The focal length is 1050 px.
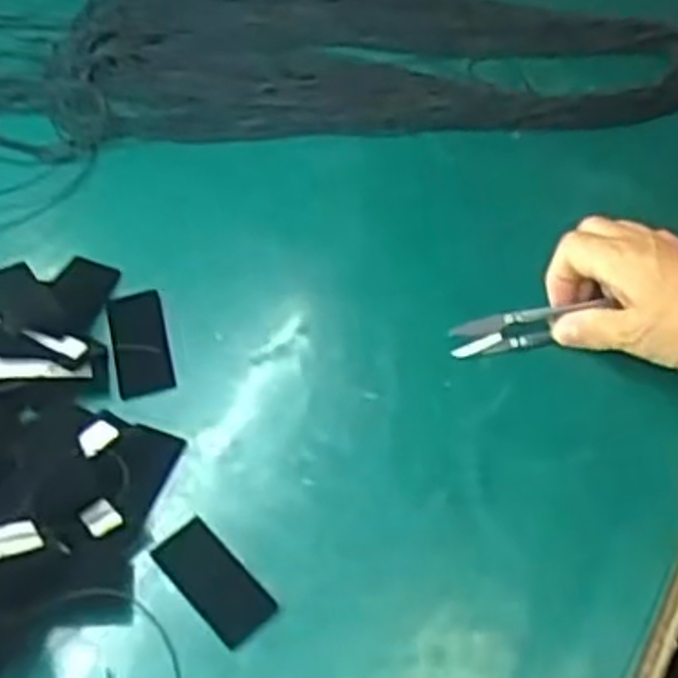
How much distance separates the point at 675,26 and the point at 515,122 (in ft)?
0.514

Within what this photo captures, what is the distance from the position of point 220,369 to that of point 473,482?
170mm

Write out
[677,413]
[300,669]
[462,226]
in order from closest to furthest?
[300,669], [677,413], [462,226]

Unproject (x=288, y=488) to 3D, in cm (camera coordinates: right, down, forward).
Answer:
(-2.9, 8.5, 60.3)

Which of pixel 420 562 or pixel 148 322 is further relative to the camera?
pixel 148 322

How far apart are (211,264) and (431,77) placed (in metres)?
0.222

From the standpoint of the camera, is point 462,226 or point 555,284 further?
point 462,226

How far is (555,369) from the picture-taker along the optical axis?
634mm

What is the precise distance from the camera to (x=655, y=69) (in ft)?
2.451

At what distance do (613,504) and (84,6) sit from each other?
54.3 centimetres

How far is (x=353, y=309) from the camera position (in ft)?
2.182

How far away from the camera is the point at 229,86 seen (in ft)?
2.527

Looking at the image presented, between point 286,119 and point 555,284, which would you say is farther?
point 286,119

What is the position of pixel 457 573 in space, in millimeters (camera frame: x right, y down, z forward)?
(65, 129, 573)

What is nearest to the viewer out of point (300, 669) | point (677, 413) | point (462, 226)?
point (300, 669)

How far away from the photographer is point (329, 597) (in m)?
0.572

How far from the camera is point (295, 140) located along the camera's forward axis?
29.42 inches

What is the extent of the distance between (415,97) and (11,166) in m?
0.285

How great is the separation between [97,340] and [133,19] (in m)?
0.285

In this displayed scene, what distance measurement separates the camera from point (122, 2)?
2.675 ft

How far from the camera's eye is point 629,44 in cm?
77.3

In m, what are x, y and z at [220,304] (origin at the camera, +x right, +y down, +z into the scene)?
(-0.074, -0.022, 0.675)

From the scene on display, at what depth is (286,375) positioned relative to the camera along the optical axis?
0.642 m
